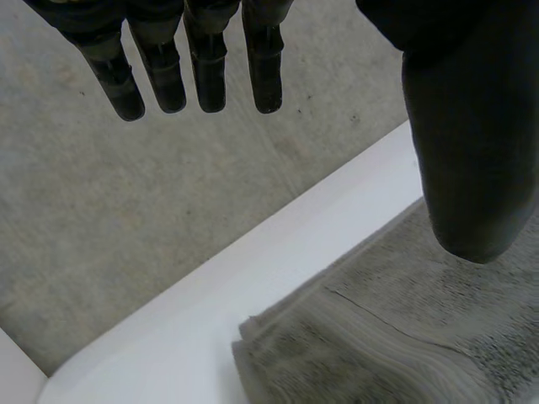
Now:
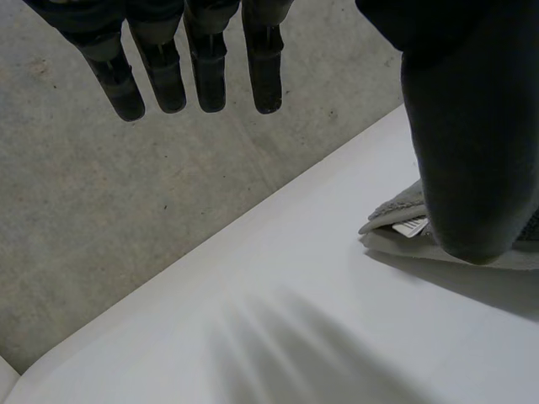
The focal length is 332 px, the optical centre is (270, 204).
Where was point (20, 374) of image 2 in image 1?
[48, 376]
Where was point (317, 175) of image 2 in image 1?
[341, 181]
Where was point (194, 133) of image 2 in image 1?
[218, 138]
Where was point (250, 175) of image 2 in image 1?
[272, 180]
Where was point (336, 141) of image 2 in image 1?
[358, 146]
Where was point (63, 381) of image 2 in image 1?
[96, 388]
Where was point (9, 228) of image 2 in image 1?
[38, 233]
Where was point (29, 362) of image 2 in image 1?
[57, 365]
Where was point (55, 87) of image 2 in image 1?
[82, 93]
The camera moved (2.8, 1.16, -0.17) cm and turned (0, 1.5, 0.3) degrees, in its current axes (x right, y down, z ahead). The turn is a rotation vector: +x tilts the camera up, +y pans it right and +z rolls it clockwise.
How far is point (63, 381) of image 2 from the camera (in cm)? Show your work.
Same point in image 1: (96, 388)
Lens distortion: small
With the camera's turn undone = (96, 388) rotated by (0, -1.5, -0.3) degrees = (86, 392)
Shift in x = 86 - 63 = 23 px
Pixels from centre = 86 - 270 = -184 px
Depth = (focal length * move right - pixels from centre * move ahead) / shift = (332 * 2.8 - (-184) * (-0.17)) / 23 = (929.6 - 31.28) / 23 = 898.32 / 23 = 39.1 cm
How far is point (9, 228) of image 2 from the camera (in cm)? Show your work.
Same point in image 1: (38, 233)
Lens distortion: small
With the camera's turn undone = (38, 233) rotated by (0, -1.5, -0.3) degrees = (25, 235)
Shift in x = 25 - 9 = 16 px
Pixels from centre = 25 - 270 = -245 px
Depth = (focal length * move right - pixels from centre * move ahead) / shift = (332 * 2.8 - (-245) * (-0.17)) / 16 = (929.6 - 41.65) / 16 = 887.95 / 16 = 55.5 cm
